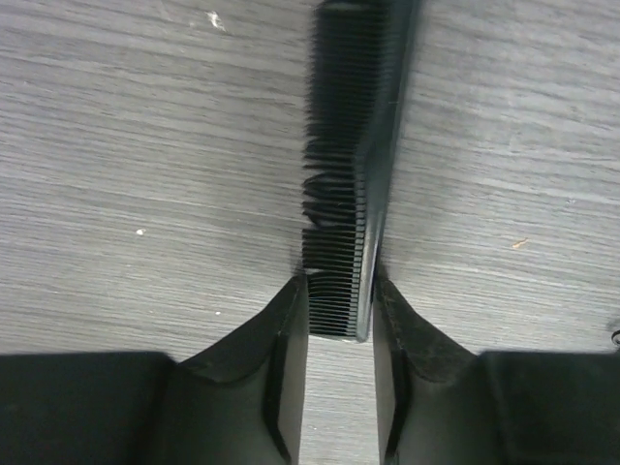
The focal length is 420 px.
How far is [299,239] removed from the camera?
13.6 centimetres

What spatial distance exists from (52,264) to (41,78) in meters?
0.07

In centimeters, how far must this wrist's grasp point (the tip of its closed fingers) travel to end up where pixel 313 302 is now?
1.2

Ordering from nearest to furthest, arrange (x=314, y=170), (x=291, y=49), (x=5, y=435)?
(x=5, y=435), (x=291, y=49), (x=314, y=170)

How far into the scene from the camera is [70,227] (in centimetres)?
14.0

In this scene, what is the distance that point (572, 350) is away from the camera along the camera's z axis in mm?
169

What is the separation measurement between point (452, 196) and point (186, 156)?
7.6 cm

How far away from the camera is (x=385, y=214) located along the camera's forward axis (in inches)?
4.97

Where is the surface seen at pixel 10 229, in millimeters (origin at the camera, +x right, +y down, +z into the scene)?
(-96, -1, 143)

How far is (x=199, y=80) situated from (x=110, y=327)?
0.12 m

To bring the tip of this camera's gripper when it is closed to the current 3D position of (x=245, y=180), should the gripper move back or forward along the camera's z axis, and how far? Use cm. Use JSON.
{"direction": "back", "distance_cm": 2.7}

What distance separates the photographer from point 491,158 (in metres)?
0.11

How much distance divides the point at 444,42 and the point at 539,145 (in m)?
0.04

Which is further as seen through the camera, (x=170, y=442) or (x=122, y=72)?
(x=122, y=72)

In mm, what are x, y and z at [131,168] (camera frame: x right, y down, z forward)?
(-50, -18, 122)

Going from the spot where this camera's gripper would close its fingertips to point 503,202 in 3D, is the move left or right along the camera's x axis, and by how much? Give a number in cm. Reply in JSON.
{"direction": "right", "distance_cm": 4.8}

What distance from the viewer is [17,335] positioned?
7.32 inches

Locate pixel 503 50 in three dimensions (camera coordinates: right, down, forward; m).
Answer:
(0.044, -0.041, 0.091)

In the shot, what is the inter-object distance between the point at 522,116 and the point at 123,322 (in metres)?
0.16

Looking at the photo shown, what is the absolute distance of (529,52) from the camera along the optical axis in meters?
0.09

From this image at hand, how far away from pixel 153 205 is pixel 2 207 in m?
0.05

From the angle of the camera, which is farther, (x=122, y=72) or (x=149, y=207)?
(x=149, y=207)

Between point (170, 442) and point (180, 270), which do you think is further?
point (180, 270)

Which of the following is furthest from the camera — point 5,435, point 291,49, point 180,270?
point 180,270

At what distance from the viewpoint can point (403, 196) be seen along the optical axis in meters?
0.12

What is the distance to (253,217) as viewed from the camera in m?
0.13

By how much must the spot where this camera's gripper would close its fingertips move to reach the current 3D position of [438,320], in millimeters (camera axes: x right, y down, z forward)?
(41, 16, 11)
